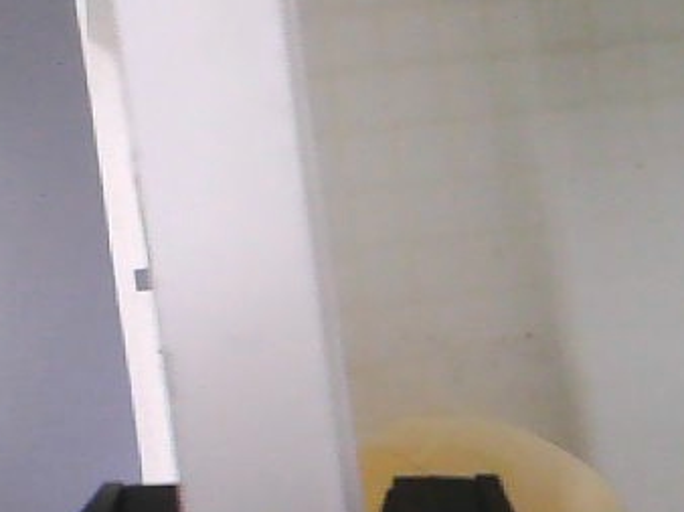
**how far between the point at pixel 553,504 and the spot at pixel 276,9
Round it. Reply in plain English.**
That's roughly 0.22 m.

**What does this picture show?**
A blurry close view of a white upright panel or edge with a pale surface to its right, a rounded yellow object at the bottom, and two dark gripper tips at the lower edge.

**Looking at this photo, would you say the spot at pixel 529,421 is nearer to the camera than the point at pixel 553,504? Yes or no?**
no

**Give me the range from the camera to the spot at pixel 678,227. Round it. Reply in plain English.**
0.34 m or so.

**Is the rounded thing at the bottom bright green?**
No, it's a pale yellow-orange.

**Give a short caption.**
Gripper near white panel and yellow object

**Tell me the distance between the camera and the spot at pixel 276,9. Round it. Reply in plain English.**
The camera is 0.08 m from the spot at pixel 276,9.

